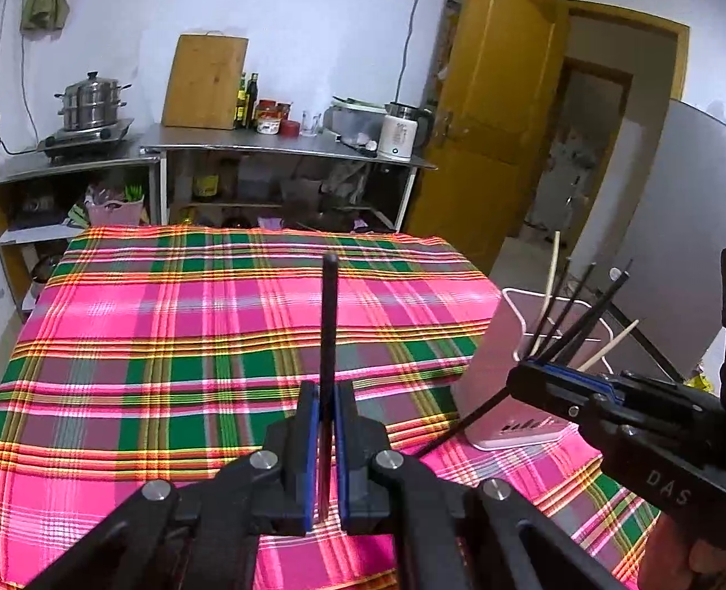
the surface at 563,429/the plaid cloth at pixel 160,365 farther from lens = The surface at 563,429
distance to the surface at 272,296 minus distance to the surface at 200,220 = -102 cm
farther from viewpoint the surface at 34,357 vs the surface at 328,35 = The surface at 328,35
